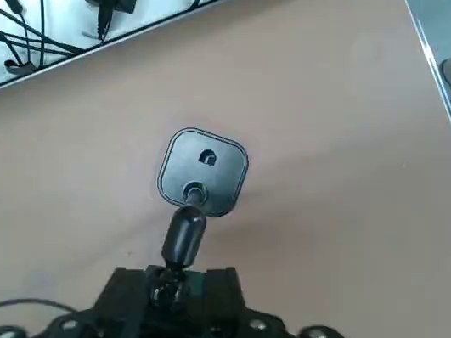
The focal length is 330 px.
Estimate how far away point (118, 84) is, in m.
0.519
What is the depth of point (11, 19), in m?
0.510
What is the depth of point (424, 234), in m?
0.516
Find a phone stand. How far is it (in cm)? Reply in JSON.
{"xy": [204, 169], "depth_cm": 50.2}
